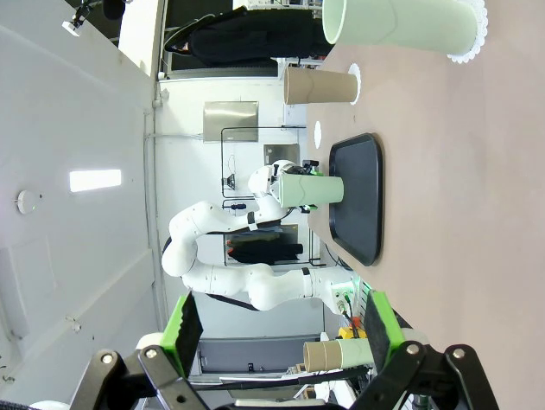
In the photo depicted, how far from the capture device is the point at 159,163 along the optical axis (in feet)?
14.204

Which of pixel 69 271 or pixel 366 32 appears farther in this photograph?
pixel 69 271

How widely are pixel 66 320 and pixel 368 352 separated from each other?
2205mm

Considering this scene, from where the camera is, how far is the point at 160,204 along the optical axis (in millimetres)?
4354

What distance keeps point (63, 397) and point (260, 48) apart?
3.049 meters

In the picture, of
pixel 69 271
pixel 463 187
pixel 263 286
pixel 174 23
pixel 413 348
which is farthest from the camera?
pixel 174 23

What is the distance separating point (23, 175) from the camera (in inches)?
60.85

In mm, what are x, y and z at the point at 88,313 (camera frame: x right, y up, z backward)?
(-1579, -915, -2251)

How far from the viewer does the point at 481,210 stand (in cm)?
28.4

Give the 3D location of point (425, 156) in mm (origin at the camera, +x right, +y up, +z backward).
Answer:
(212, 69, -398)

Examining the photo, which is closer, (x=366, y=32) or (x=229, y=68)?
(x=366, y=32)

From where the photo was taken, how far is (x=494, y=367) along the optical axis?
0.771 feet

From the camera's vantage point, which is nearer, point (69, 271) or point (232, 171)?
point (69, 271)

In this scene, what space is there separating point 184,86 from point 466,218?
4.641 m

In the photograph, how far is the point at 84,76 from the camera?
2227mm

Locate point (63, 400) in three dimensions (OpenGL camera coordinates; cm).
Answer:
(-152.2, -138.9, -157.6)

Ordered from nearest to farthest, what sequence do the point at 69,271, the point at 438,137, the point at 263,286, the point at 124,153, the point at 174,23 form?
the point at 438,137 → the point at 263,286 → the point at 69,271 → the point at 124,153 → the point at 174,23

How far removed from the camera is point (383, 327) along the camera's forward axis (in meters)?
0.108

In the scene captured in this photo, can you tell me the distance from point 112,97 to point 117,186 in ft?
3.136

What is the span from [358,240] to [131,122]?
11.586 feet

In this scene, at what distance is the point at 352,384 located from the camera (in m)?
0.977

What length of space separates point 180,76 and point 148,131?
39.12 inches

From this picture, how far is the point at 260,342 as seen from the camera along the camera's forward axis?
4.687 m
